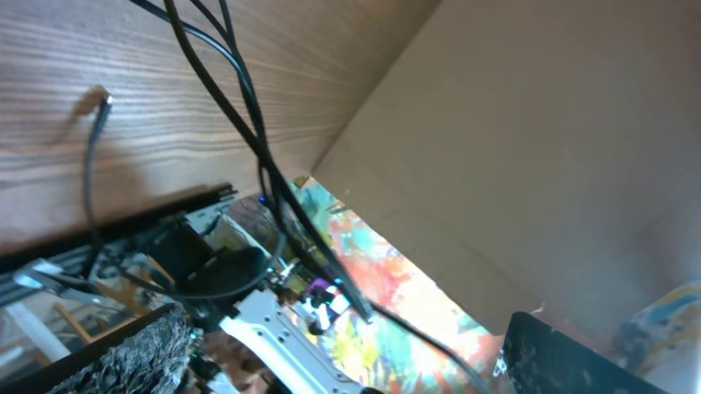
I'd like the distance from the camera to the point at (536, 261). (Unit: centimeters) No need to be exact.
I'd estimate 84 cm.
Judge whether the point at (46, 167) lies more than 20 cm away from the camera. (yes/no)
yes
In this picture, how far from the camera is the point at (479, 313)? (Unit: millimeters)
Close to 931 mm.
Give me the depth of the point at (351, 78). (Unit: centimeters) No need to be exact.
The point at (351, 78) sits about 67 cm away.
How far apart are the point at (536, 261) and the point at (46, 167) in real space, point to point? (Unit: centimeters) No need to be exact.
I get 91 cm.
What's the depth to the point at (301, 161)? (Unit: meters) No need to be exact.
About 0.83 m from the camera.
